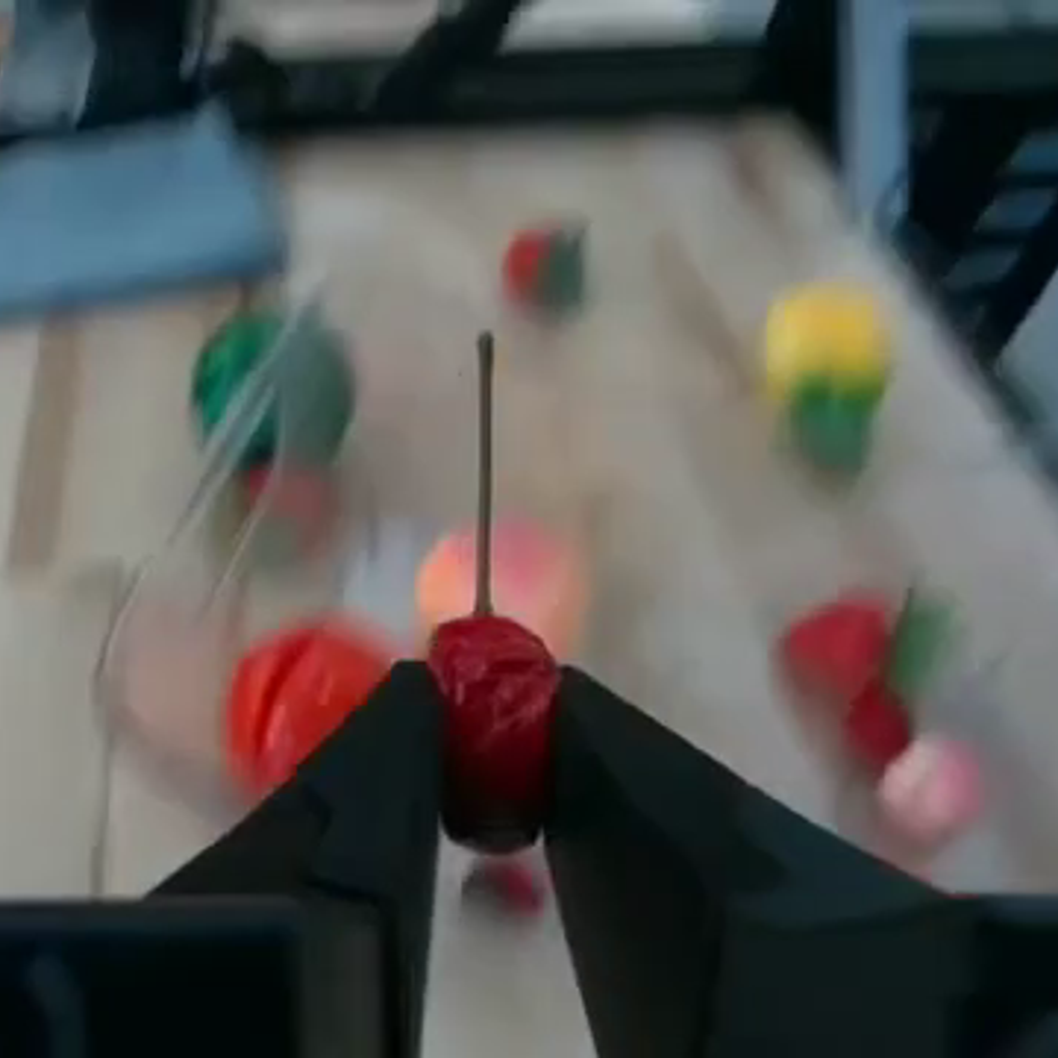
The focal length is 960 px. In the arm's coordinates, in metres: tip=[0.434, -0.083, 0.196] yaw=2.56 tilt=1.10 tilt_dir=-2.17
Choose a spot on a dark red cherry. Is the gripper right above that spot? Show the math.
Dark red cherry: at (492, 700)
Spot straight below the gripper: (486, 704)
Error right in the picture ≈ -0.001 m
Error up in the picture ≈ -0.008 m
Picture right, in the arm's axes = (cos(yaw), sin(yaw)) = (cos(2.56), sin(2.56)) = (-0.836, 0.549)
Picture up, in the arm's axes = (-sin(yaw), cos(yaw)) = (-0.549, -0.836)
Move = error right * picture right + error up * picture up = -0.001 * (-0.836, 0.549) + (-0.008) * (-0.549, -0.836) = (0.005, 0.006) m
New position = tip + move = (0.434, -0.083) + (0.005, 0.006) = (0.439, -0.077) m
Distance to move = sqrt(0.005^2 + 0.006^2) = 0.008 m
Lined up (within 0.02 m)? 0.008 < 0.02, so yes
